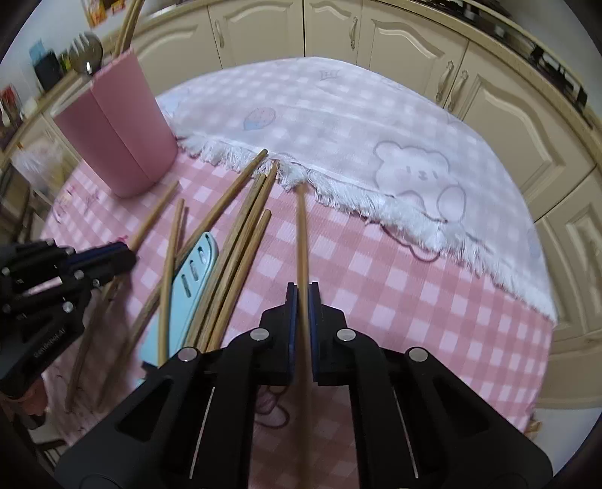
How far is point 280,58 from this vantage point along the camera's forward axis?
91.8 centimetres

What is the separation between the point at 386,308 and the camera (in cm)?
12.1

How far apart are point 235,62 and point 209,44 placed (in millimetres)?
174

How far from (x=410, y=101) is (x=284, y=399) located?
0.908ft

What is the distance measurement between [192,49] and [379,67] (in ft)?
2.470

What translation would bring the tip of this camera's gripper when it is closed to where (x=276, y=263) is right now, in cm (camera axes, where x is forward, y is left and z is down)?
(0.6, 1.7, -1.8)

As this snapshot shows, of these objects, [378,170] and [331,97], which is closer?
[378,170]

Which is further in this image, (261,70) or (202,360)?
(261,70)

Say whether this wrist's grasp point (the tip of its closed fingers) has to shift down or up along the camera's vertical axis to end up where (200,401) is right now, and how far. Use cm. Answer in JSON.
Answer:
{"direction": "down", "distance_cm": 1.8}

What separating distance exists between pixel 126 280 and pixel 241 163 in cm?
12.5

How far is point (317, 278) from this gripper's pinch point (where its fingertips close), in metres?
0.012

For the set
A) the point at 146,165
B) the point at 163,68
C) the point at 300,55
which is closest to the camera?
the point at 146,165

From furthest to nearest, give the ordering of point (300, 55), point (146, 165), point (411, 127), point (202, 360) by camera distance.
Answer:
point (300, 55)
point (411, 127)
point (146, 165)
point (202, 360)

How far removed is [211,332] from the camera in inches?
4.51

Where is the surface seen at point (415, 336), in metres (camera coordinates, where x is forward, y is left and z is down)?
(0.113, -0.064, 0.060)

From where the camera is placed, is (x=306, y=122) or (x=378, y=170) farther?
(x=306, y=122)

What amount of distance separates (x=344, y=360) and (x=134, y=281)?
0.149m

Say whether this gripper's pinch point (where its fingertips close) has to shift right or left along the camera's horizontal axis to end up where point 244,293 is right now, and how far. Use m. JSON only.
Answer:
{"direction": "left", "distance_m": 0.035}

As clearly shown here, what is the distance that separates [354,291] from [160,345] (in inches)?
4.74

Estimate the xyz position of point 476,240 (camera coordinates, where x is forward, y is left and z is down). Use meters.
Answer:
(0.131, -0.122, 0.006)

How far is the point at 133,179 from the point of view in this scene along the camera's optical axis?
149 millimetres

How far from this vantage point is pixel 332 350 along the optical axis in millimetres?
75

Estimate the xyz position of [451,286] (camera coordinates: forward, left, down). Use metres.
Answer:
(0.124, -0.094, 0.035)

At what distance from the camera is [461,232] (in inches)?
5.27

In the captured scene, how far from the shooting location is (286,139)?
0.573ft

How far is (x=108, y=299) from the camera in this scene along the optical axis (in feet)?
0.408

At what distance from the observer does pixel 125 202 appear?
161mm
